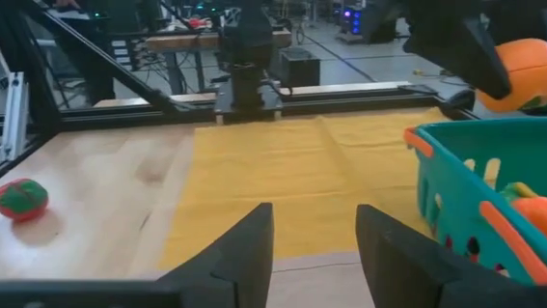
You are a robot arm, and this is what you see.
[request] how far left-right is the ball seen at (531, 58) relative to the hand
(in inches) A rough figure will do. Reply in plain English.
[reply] The lateral move that lines the hand up with the ball seen at (531, 58) is 7 in to the right.
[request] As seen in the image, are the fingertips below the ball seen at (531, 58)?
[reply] Yes.
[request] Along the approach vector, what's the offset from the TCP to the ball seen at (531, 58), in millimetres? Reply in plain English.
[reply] Only counting the approach direction, the ball seen at (531, 58) is forward of the fingertip plane by 142 mm.
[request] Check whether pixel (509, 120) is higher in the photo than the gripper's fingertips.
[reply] Yes.
